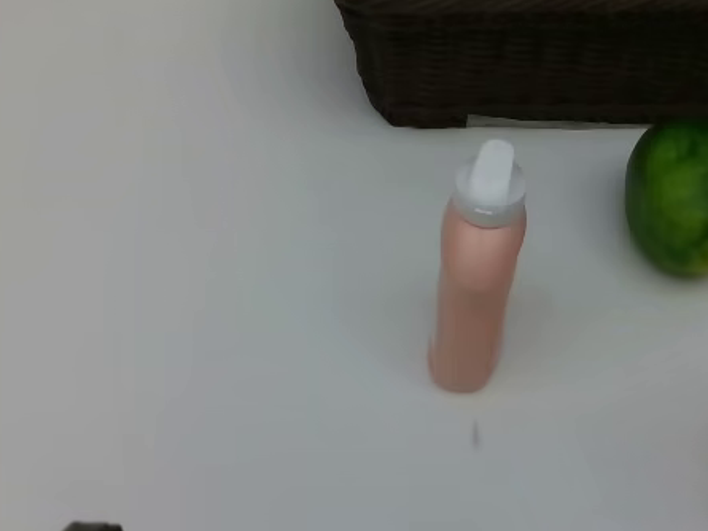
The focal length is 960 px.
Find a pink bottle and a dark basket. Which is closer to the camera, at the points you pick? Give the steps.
Pink bottle: pixel (476, 283), depth: about 37.0 cm
Dark basket: pixel (584, 37), depth: about 48.0 cm
Depths: 37.0 < 48.0
Answer: pink bottle
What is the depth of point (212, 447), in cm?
41.1
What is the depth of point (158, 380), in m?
0.429
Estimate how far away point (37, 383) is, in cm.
42.3
